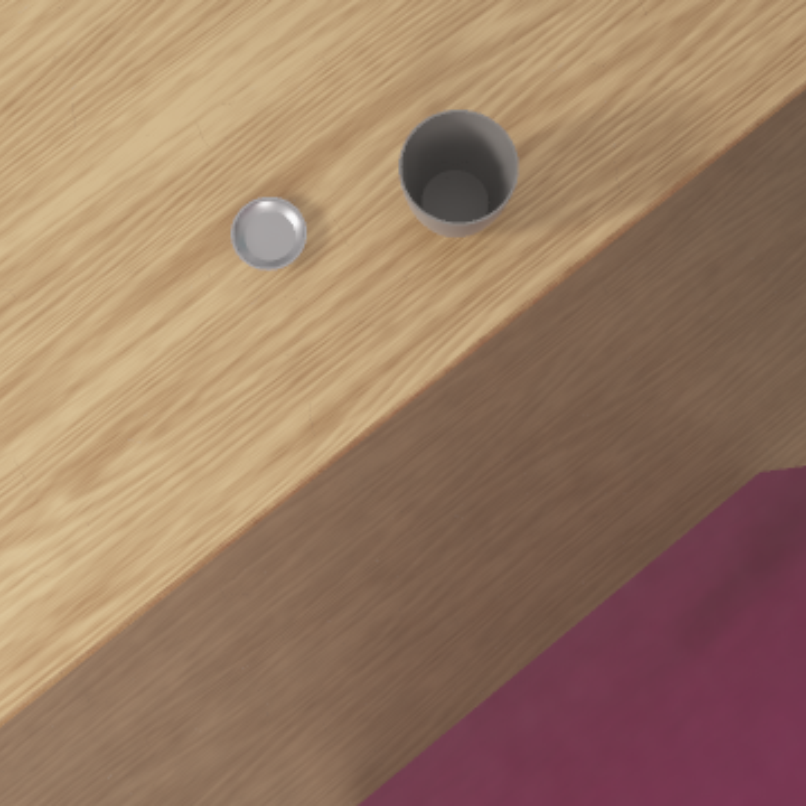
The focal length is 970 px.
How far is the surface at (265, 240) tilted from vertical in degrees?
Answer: About 90°.
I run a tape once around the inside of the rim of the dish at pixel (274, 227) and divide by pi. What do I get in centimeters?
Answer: About 5.0cm.
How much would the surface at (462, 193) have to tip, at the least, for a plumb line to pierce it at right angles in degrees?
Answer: About 0°.
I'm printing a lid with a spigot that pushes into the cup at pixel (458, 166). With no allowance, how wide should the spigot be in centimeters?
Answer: About 7.4cm.
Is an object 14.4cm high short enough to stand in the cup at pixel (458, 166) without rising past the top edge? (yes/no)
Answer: No.
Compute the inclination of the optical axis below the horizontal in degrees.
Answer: About 83°.
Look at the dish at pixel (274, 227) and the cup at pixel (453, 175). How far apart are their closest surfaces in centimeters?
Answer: About 7.6cm.
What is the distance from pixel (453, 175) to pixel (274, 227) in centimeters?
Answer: About 13.3cm.
